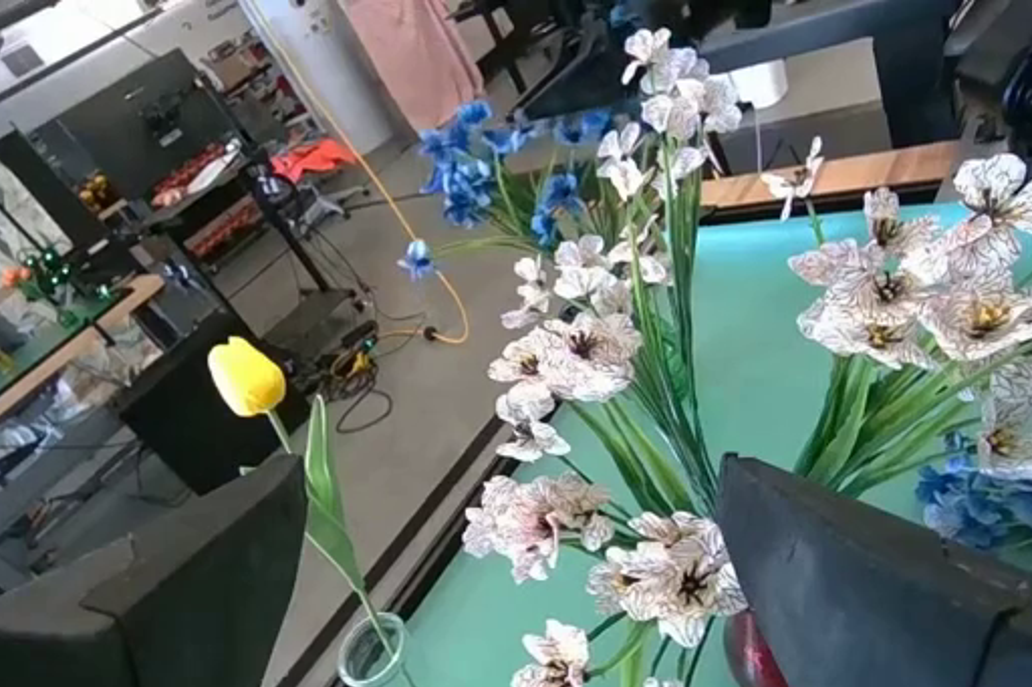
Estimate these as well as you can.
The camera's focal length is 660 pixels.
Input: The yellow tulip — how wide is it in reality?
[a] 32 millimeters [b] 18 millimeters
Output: a
